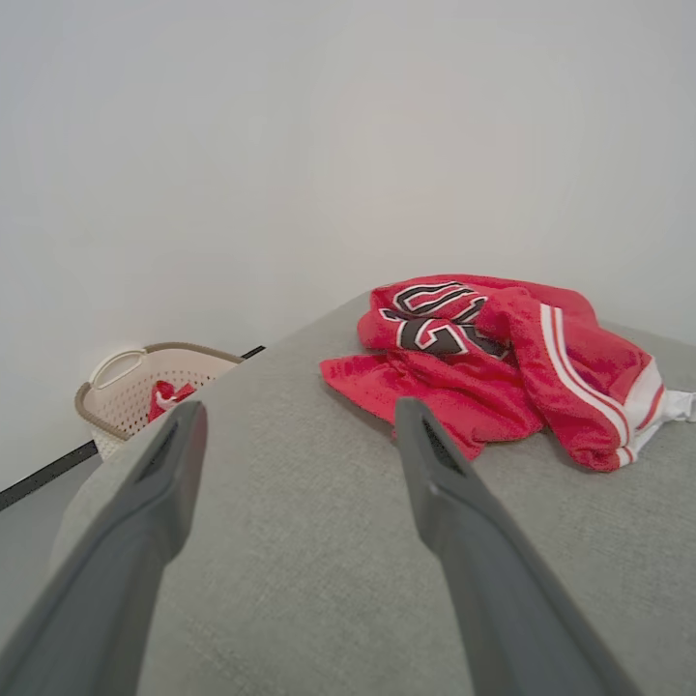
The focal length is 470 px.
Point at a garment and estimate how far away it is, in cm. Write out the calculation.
Pixel: (494, 367)
Edge pixels: (354, 354), (667, 387)
Size in the image = √((667 - 354)² + (387 - 354)²) = 315 px
Actual size ≈ 21.9 cm
Distance from the camera = focal length × actual size / size in the image = 470 × 21.9 / 315 = 32.7 cm
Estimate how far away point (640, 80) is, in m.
0.518
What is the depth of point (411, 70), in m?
0.683
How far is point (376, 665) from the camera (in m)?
0.218
